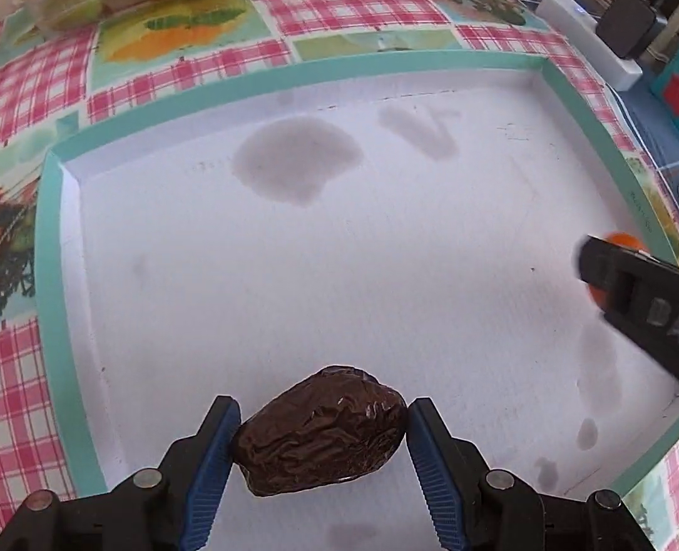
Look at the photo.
distance camera the wide white tray at column 375, row 70
Report lengths in inches. Roughly is fine. Just the number.
Answer:
7
the depth at the wrinkled brown date at column 320, row 442? Report lengths in inches. Roughly is fine. Just the number.
Answer:
4
Can you estimate how far the wide white tray at column 375, row 70 is from the wrinkled brown date at column 320, row 442? Report lengths in inches. Roughly is fine. Just the number.
Answer:
7
The point at column 480, row 531 or the point at column 426, row 318: which one is nearer the camera?
Answer:
point at column 480, row 531
how far is the point at column 426, row 318 from the point at column 539, row 227 in real life
Report lengths in inches. Roughly is fine. Just the number.
Answer:
3
How far away from the viewer does the point at column 286, row 220 sit? Report lengths in inches. Roughly is fine. Just the number.
Answer:
6
The point at column 287, row 456 vs the point at column 539, row 401, which is nearer the lens?
Answer:
point at column 287, row 456
What's the range from the camera to the point at column 539, row 227? Report lengths in inches. Roughly is fine. Just the number.
Answer:
7
